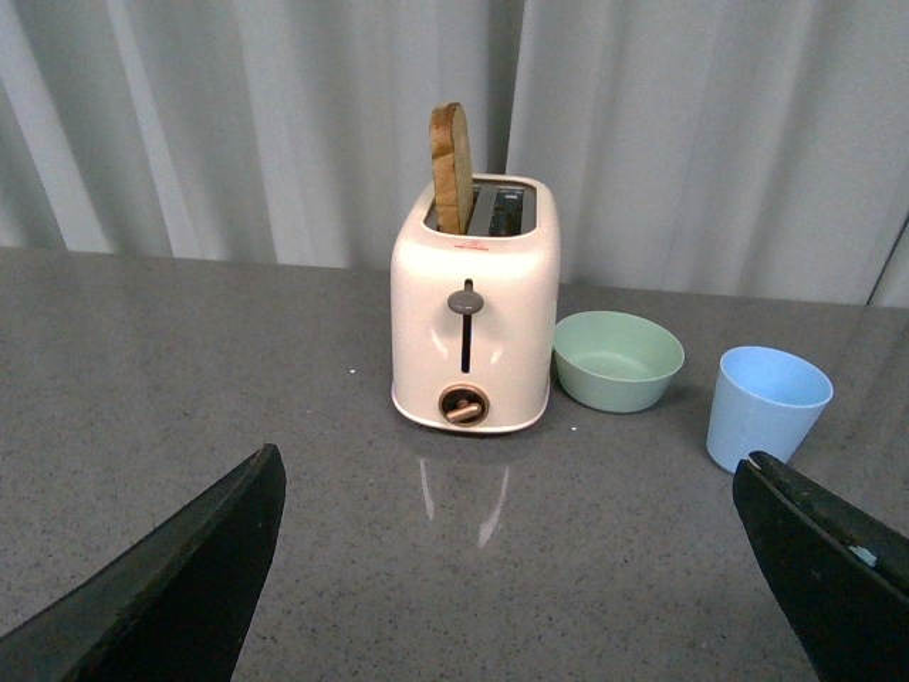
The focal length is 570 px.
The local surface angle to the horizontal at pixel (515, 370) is 89°.
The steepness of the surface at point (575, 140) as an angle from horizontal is 87°.
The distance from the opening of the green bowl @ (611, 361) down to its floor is 40 mm.
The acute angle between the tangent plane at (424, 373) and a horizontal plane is 89°.
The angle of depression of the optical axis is 30°.
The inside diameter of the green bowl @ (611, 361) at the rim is 116 mm.
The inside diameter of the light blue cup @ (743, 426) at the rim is 73 mm.
